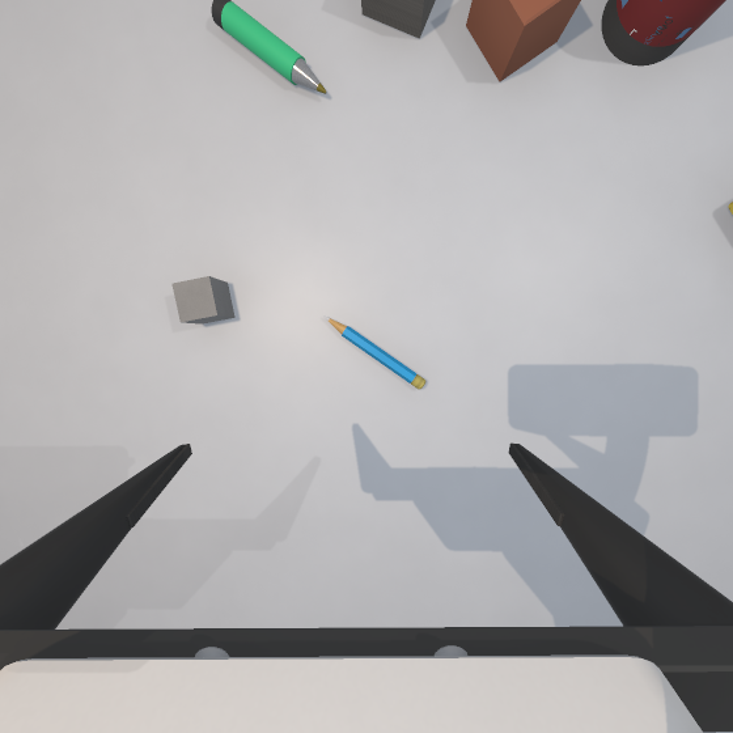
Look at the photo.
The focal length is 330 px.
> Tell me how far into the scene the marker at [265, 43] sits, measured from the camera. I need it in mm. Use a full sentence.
From the viewpoint of this photo, the marker at [265, 43] is 221 millimetres away.
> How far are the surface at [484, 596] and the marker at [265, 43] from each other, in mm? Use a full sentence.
From the surface at [484, 596] to the marker at [265, 43] it is 425 millimetres.
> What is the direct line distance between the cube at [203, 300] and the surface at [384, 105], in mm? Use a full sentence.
A straight line from the cube at [203, 300] to the surface at [384, 105] would be 185 millimetres long.
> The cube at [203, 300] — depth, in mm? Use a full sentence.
The distance between the camera and the cube at [203, 300] comes out to 227 millimetres.
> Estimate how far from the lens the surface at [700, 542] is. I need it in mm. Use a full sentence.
Along the camera's viewing axis, the surface at [700, 542] is 248 millimetres out.
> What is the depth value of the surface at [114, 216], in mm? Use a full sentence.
Seen from the camera, the surface at [114, 216] lies at a depth of 253 millimetres.
